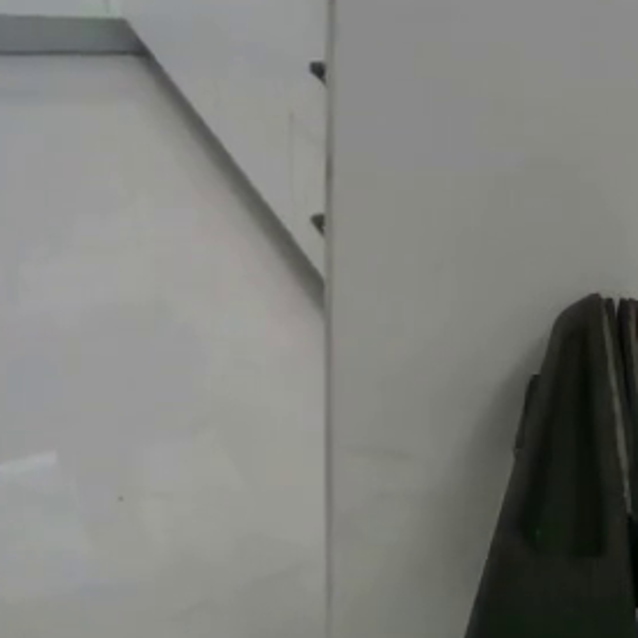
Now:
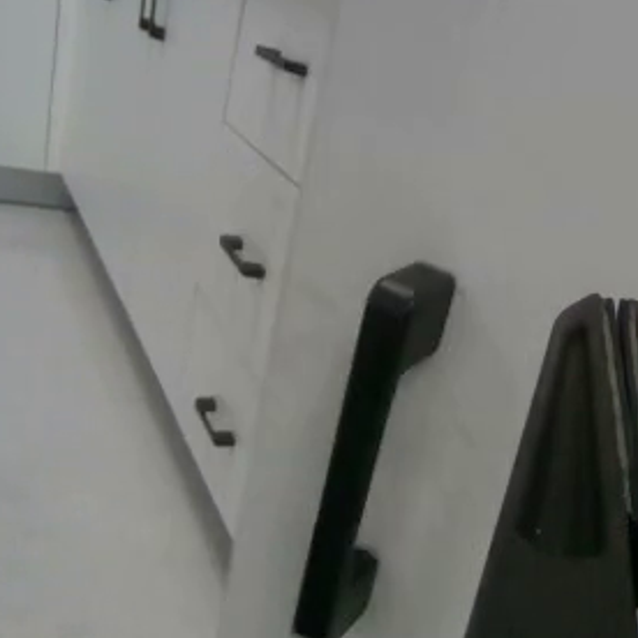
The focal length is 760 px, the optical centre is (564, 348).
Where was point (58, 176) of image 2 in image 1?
[123, 22]
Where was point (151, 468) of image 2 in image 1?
[277, 282]
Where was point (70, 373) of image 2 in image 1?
[186, 208]
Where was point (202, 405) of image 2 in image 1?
[316, 221]
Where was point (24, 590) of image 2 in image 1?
[208, 386]
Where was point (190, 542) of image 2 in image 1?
[326, 339]
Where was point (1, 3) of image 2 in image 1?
out of view
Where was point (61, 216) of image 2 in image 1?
[134, 60]
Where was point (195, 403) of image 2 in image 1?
[309, 220]
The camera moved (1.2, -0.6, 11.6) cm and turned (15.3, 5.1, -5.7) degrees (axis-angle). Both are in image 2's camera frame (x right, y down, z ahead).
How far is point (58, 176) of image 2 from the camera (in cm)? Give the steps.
Same point in image 1: (123, 22)
Lens distortion: too large to triangulate
Estimated depth ≈ 184.1 cm
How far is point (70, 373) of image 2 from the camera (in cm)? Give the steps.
Same point in image 1: (186, 208)
Lens distortion: too large to triangulate
Estimated depth ≈ 138.0 cm
